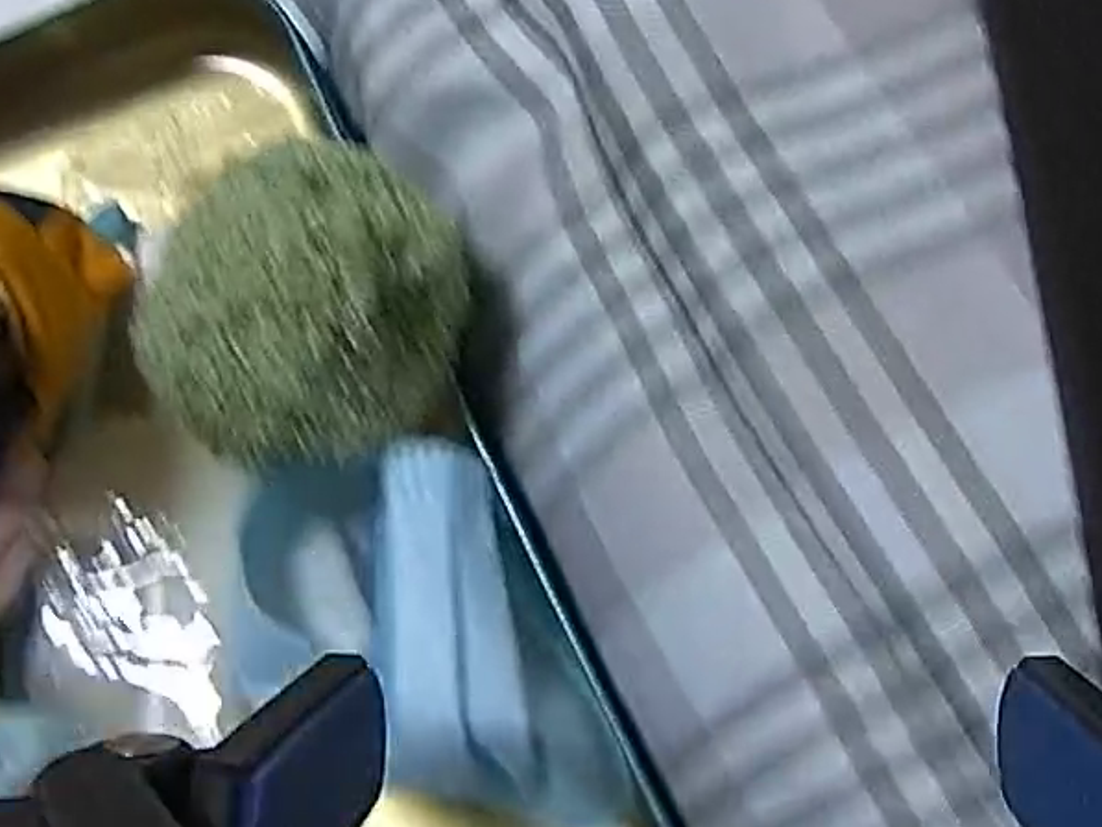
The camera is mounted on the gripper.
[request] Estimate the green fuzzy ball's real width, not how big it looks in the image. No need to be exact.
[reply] Roughly 59 mm.
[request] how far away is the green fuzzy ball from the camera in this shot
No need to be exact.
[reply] Roughly 228 mm.
